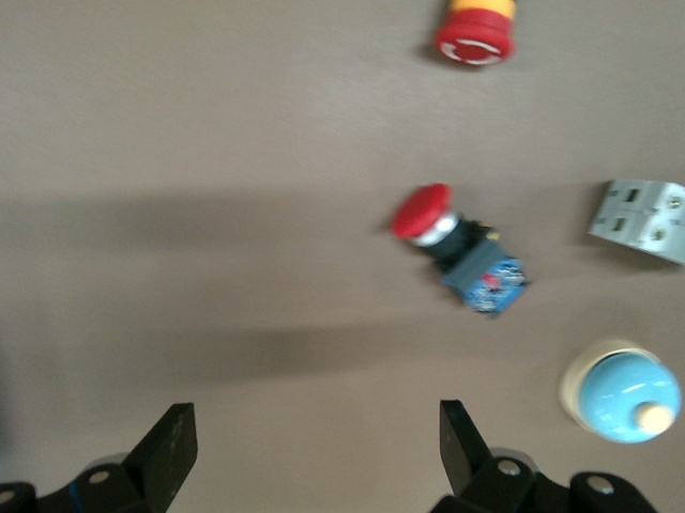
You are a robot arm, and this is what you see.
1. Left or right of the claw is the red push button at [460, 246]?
Right, that's it.
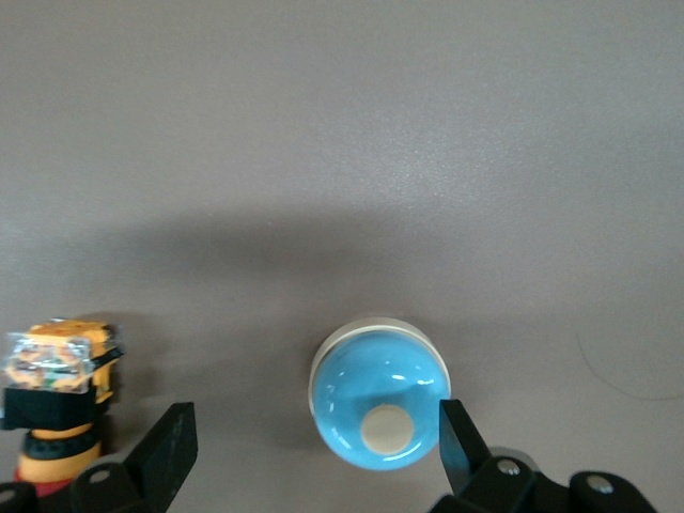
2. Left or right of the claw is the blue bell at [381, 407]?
Right, that's it.
